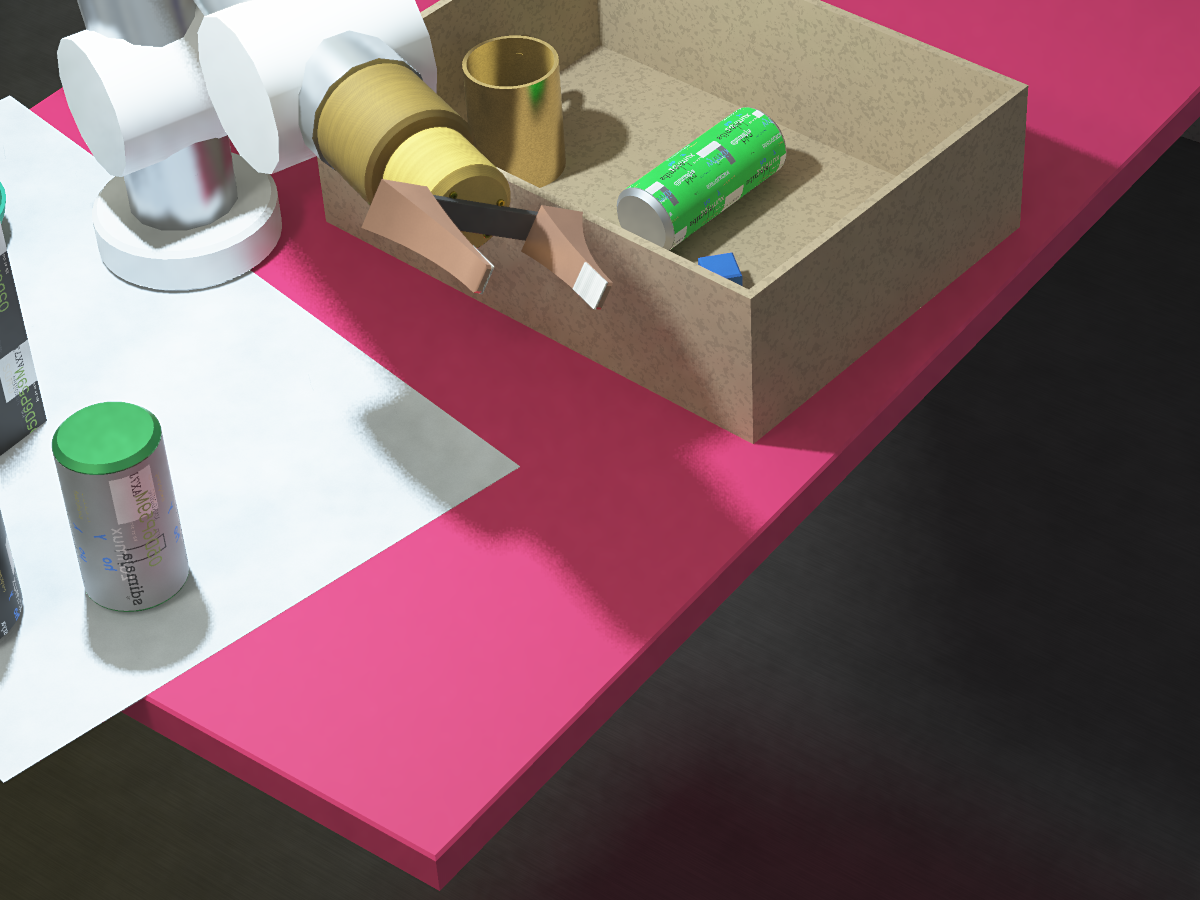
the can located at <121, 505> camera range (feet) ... 5
